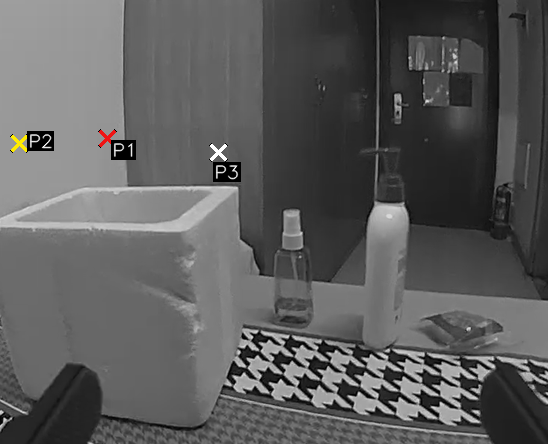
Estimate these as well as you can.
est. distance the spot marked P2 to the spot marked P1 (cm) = 43
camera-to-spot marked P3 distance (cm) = 161
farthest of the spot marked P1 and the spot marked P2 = spot marked P1
